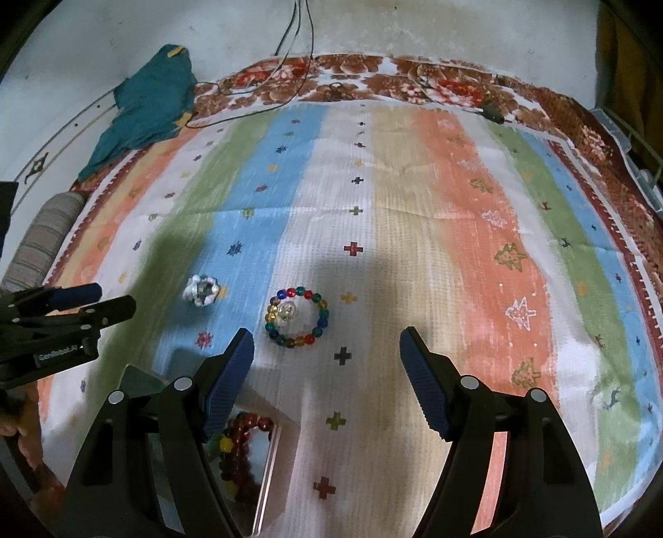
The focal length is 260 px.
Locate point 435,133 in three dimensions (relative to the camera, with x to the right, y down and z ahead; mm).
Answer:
(205, -268, 417)

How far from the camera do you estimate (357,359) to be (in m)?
0.206

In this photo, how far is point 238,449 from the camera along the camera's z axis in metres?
0.164

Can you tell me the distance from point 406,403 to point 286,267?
0.179 m

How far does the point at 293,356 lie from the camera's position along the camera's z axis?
21.5 cm

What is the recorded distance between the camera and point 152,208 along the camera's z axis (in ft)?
1.180

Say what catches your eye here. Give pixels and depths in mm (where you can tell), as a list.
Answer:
- dark red bead bracelet [245, 451]
- tray [266, 474]: 150 mm

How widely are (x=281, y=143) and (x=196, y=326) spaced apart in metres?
0.352

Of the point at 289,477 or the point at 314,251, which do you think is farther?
the point at 314,251

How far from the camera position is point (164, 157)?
0.474 m

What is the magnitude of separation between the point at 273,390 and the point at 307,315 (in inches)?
3.04

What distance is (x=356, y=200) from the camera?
31.0cm

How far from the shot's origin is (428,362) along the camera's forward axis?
3.40 inches

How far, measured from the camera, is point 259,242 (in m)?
0.291

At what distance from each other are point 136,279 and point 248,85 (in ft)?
2.427

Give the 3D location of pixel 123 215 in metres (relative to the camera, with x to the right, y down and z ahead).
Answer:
(-0.405, -0.107, 0.365)

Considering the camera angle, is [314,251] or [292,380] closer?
[292,380]

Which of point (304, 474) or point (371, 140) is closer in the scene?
point (304, 474)
